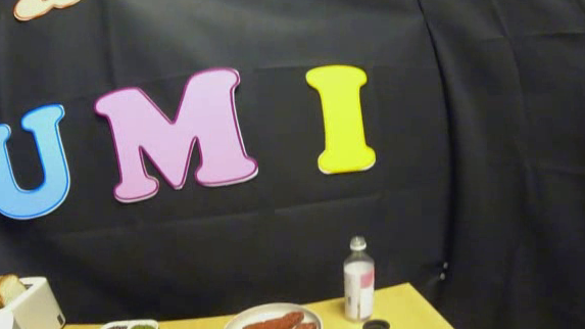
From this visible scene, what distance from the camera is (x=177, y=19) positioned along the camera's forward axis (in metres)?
0.714

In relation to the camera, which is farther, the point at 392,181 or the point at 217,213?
the point at 392,181

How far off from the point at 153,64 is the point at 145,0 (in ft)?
0.723

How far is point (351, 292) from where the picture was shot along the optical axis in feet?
1.923

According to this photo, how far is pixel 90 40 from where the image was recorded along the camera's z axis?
2.146 ft

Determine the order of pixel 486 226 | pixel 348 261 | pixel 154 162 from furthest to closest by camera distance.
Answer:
1. pixel 486 226
2. pixel 154 162
3. pixel 348 261

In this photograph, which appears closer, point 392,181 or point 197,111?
point 197,111

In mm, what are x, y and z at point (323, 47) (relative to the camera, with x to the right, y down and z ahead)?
(96, -350, 817)

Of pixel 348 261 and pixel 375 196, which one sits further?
pixel 375 196

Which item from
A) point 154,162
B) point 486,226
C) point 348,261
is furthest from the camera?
point 486,226

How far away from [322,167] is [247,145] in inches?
7.67

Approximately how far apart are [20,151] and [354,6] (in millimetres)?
1013

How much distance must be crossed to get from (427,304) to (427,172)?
43.7cm

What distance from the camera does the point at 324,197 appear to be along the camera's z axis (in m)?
0.824

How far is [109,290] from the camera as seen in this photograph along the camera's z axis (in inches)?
27.36

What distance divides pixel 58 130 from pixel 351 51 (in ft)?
2.584

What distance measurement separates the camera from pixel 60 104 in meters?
0.644

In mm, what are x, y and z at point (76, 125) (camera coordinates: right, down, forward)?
(-506, -128, 658)

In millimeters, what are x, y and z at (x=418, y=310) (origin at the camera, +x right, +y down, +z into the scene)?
(285, 324, 593)

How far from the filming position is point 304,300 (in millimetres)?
824

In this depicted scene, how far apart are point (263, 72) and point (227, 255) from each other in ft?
1.720

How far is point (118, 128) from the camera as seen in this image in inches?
27.11

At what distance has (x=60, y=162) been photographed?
650 millimetres
